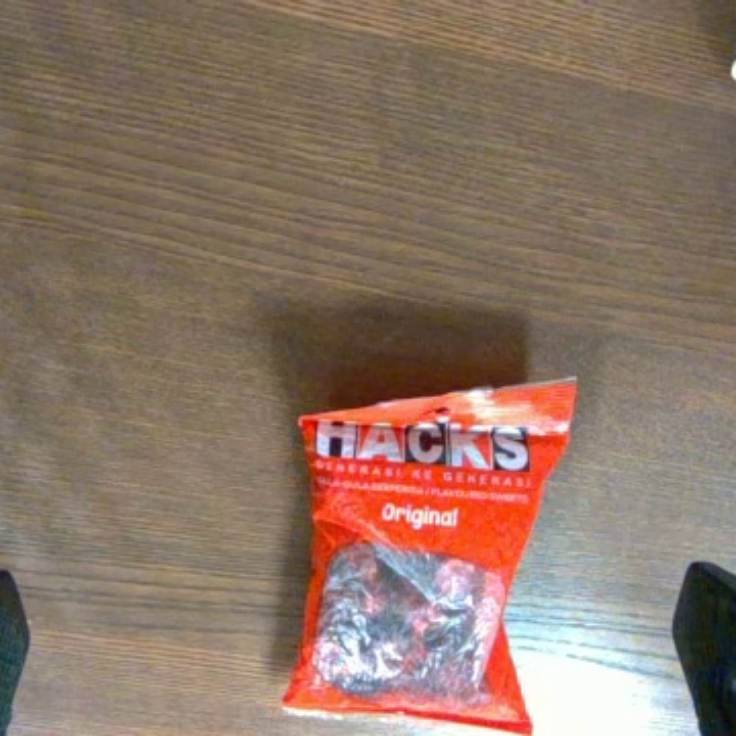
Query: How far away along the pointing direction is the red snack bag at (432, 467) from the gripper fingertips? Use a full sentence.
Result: The red snack bag lies ahead of the gripper tips, along the gripper axis, by 0.156 meters.
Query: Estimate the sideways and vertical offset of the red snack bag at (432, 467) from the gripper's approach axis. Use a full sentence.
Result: Aligning the claw with the red snack bag at (432, 467) in the tool frame takes 0.031 meters to the right and 0.083 meters down.
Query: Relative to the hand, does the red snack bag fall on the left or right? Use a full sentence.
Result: Compared with the jaws, the red snack bag is off to the right.
